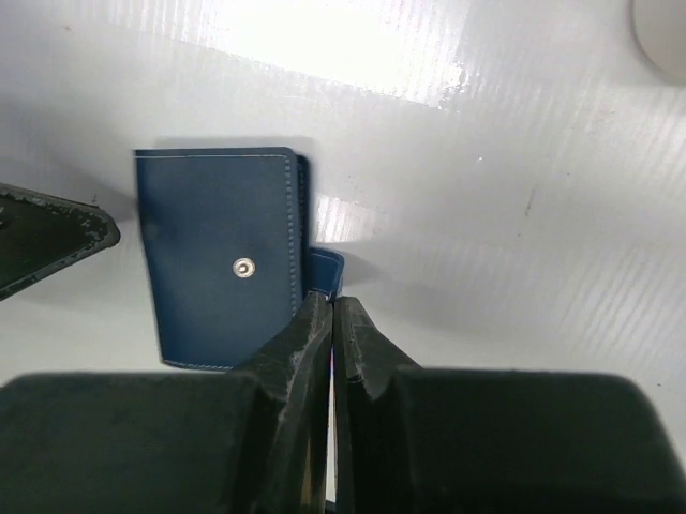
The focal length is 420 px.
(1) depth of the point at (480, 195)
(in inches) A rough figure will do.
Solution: 7 in, roughly.
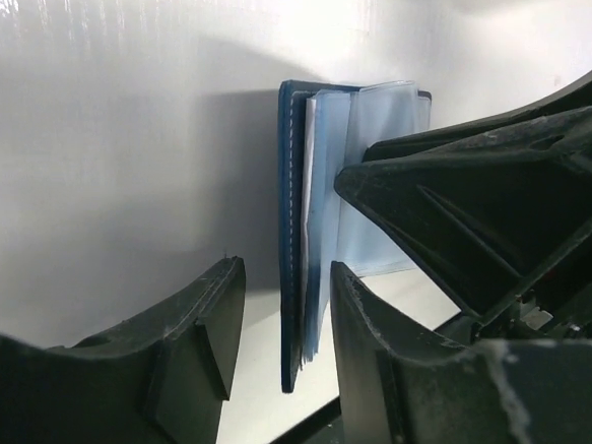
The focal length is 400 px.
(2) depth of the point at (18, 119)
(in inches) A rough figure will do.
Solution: 4 in, roughly.
